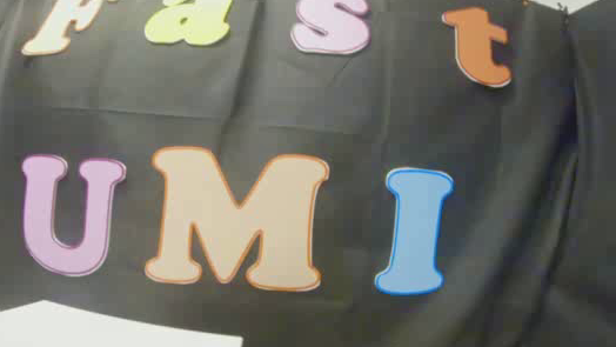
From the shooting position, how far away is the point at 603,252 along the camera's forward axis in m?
0.624

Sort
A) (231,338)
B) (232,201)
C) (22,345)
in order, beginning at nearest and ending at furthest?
1. (22,345)
2. (231,338)
3. (232,201)

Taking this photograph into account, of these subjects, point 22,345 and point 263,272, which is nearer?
point 22,345

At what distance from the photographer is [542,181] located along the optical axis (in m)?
0.783

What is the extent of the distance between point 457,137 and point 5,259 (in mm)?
1130

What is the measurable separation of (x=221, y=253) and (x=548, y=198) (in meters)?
0.778

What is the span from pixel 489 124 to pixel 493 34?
0.300m

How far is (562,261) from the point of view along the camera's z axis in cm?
73.9

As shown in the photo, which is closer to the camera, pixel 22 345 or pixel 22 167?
pixel 22 345

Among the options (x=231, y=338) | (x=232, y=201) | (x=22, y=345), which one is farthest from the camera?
(x=232, y=201)

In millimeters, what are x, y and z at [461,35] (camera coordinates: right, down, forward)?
(399, -412, 871)

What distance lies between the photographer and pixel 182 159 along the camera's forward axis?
77.5 centimetres

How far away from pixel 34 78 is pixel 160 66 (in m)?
0.368

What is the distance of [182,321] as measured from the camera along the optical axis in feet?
2.331

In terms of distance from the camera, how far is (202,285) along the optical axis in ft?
2.396

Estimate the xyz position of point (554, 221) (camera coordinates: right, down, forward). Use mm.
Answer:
(599, 120, 770)

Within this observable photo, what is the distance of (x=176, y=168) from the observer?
770mm

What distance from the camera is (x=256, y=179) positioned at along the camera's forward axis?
0.785 metres

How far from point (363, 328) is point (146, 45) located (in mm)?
900

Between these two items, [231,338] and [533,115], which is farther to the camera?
[533,115]

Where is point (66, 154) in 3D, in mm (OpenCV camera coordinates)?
(-555, -59, 745)

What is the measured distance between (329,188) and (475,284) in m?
0.411

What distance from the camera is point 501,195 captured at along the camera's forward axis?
31.30 inches
